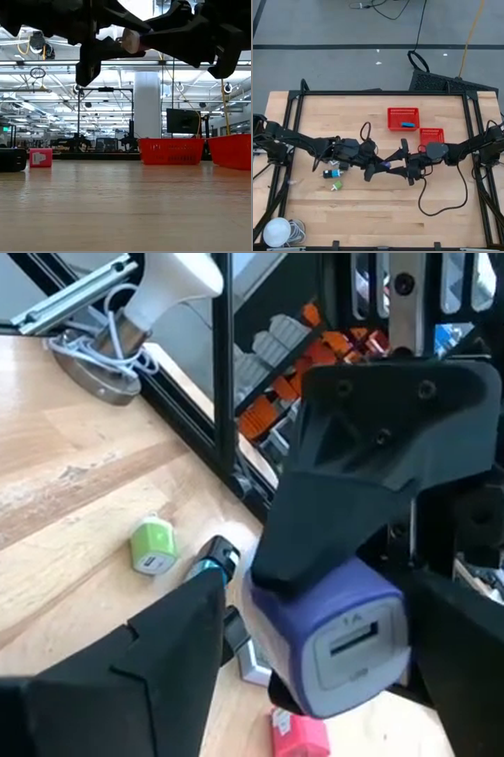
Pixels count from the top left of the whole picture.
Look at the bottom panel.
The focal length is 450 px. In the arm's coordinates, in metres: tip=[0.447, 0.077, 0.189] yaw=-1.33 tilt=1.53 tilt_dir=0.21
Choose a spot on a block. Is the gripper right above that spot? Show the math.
Block: pixel (336, 631)
Going straight down, the gripper lands at: (313, 584)
Gap right in the picture: about 0.003 m
Gap up in the picture: about -0.017 m
Picture right, in the arm's axes = (cos(yaw), sin(yaw)) = (cos(-1.33), sin(-1.33)) = (0.238, -0.971)
Picture up, in the arm's axes = (-sin(yaw), cos(yaw)) = (0.971, 0.238)
Move = gap right * picture right + gap up * picture up = 0.003 * (0.238, -0.971) + (-0.017) * (0.971, 0.238) = (-0.016, -0.007) m
New position = tip + move = (0.447, 0.077) + (-0.016, -0.007) = (0.431, 0.070) m
Length of the move = sqrt((-0.016)^2 + (-0.007)^2) = 0.017 m
Lined up (within 0.02 m)? 0.017 < 0.02, so yes
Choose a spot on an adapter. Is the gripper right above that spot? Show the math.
Adapter: pixel (153, 544)
Going straight down, the gripper lands at: (313, 584)
Gap right in the picture: about -0.001 m
Gap up in the picture: about 0.211 m
Picture right, in the arm's axes = (cos(yaw), sin(yaw)) = (cos(-1.33), sin(-1.33)) = (0.238, -0.971)
Picture up, in the arm's axes = (-sin(yaw), cos(yaw)) = (0.971, 0.238)
Move = gap right * picture right + gap up * picture up = -0.001 * (0.238, -0.971) + 0.211 * (0.971, 0.238) = (0.205, 0.051) m
New position = tip + move = (0.447, 0.077) + (0.205, 0.051) = (0.652, 0.128) m
Length of the move = sqrt(0.205^2 + 0.051^2) = 0.211 m
Lined up (within 0.02 m)? 0.211 >= 0.02, so no
